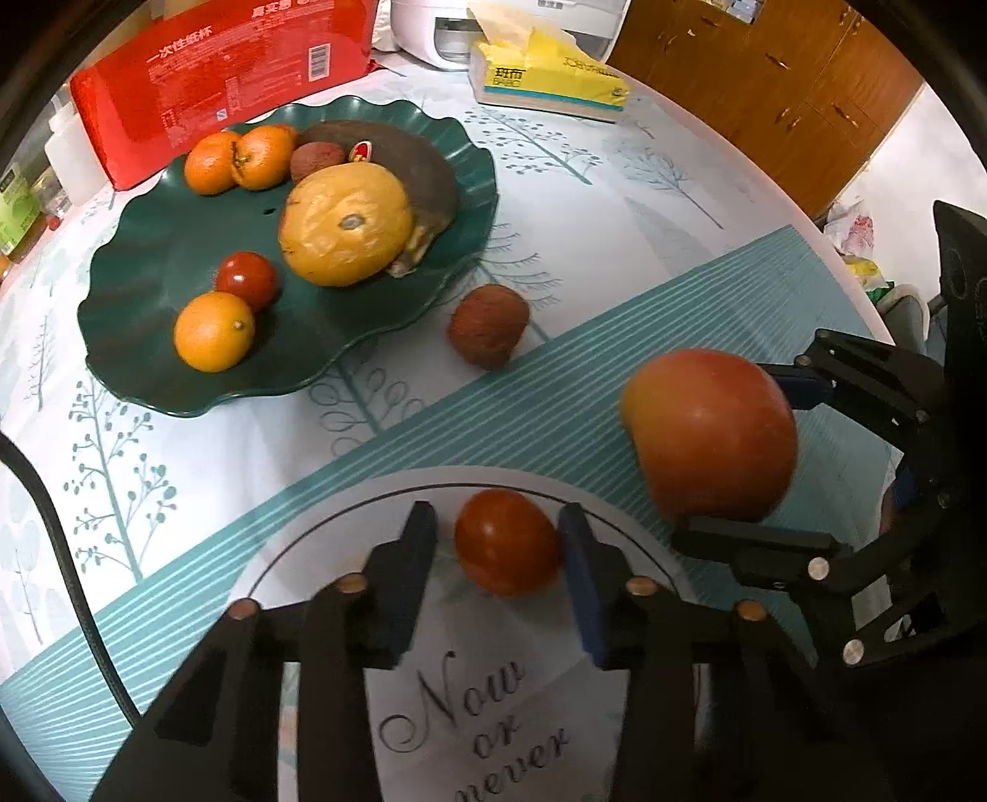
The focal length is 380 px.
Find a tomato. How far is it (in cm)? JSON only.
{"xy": [509, 549], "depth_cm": 10.2}
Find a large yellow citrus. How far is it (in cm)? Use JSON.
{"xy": [347, 218], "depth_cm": 11.4}
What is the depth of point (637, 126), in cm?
28.0
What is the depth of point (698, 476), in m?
0.10
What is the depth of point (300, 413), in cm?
13.2
